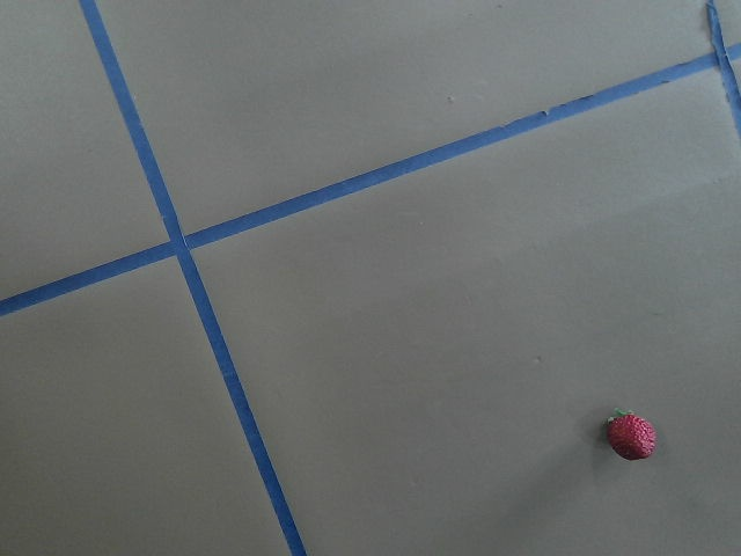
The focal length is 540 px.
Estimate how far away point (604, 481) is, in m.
0.388
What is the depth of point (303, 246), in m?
0.367
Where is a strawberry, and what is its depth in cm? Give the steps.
Position in the image: (631, 436)
Endpoints: (614, 451), (645, 420)
Size in the image = sqrt((645 - 614)^2 + (451 - 420)^2) = 44 px
True size ≈ 3.0 cm
Distance from the camera = focal length * true size / size in the image = 540 * 3.0 / 44 = 36.8 cm
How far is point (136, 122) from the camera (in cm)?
35.6
